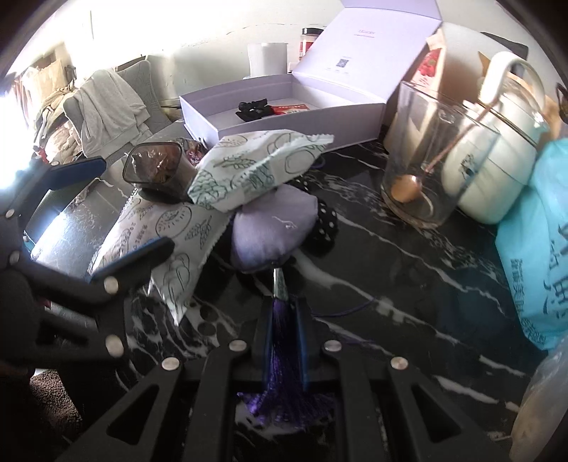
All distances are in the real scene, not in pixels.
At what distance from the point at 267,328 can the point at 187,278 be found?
6.3 centimetres

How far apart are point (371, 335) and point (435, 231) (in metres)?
0.122

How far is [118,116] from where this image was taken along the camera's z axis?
0.588m

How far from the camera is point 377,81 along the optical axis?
0.728 ft

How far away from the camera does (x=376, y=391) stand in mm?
61

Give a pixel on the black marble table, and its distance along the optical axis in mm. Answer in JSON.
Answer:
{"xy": [391, 270], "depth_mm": 147}

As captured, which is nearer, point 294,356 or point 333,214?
point 294,356

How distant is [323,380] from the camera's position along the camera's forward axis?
0.204 ft

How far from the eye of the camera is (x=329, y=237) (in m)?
0.150

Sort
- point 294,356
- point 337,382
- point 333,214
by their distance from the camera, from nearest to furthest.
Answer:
point 337,382 < point 294,356 < point 333,214

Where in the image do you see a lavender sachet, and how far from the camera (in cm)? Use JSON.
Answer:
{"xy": [275, 227], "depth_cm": 11.5}

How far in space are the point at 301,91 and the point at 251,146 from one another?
1.057 feet

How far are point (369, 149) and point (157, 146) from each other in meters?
0.243

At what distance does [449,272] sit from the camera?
143 mm

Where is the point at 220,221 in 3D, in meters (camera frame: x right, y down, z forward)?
(-0.042, -0.016, 0.142)

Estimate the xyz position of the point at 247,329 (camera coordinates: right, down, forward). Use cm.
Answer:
(-1.5, 3.6, 8.9)

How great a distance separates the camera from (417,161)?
13.1 centimetres

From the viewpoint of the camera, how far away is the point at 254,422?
3.61 inches

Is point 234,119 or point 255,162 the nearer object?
point 255,162
